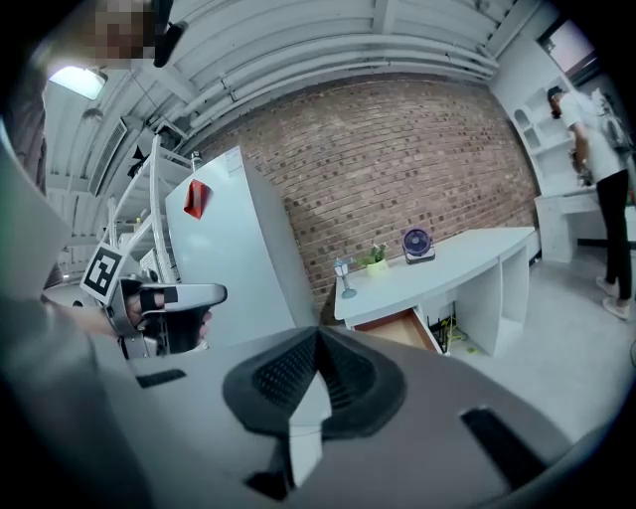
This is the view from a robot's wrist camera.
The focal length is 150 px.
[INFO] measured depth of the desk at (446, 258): 0.63 m.
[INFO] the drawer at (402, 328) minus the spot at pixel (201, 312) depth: 0.44 m.
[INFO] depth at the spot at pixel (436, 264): 0.62 m.
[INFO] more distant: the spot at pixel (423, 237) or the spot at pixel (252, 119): The spot at pixel (252, 119).
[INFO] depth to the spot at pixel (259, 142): 1.08 m.
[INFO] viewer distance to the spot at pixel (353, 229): 1.06 m.
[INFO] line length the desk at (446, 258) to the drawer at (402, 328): 0.42 m.
